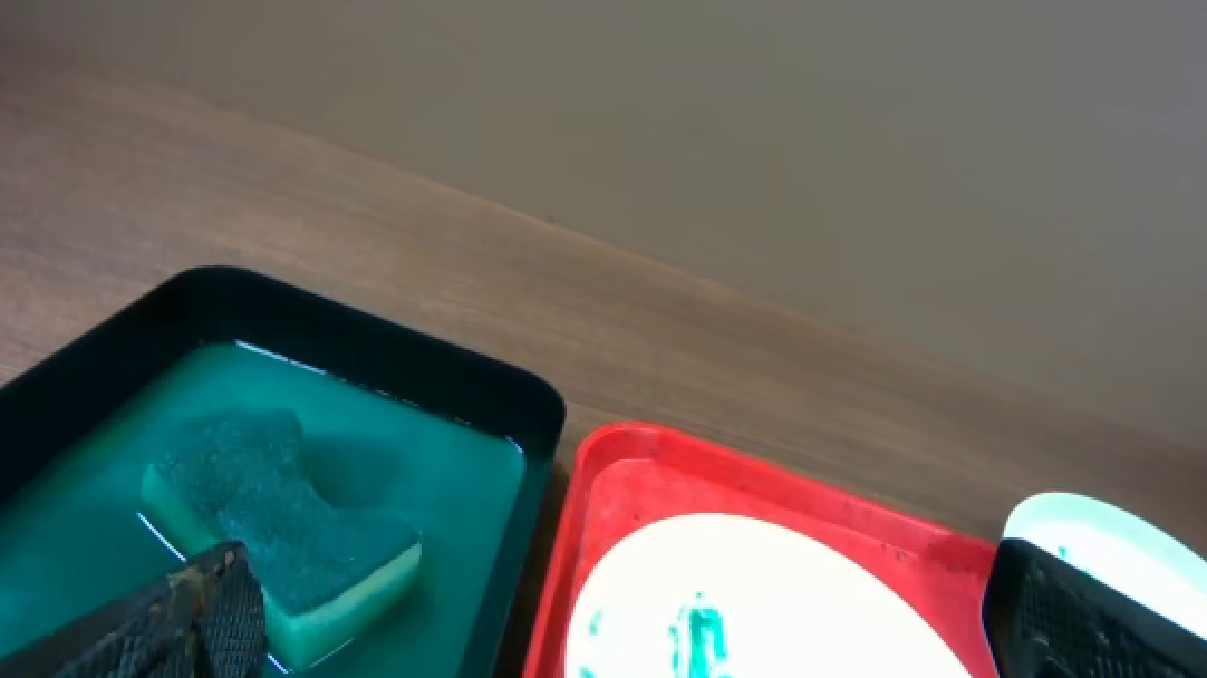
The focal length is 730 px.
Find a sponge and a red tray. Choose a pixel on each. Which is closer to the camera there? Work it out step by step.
Sponge: pixel (226, 491), depth ≈ 25.1 cm
Red tray: pixel (657, 476), depth ≈ 38.1 cm
Compare the depths: 25.1 < 38.1
Closer: sponge
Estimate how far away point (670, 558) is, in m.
0.323
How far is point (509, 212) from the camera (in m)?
0.606
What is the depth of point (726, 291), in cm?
62.8
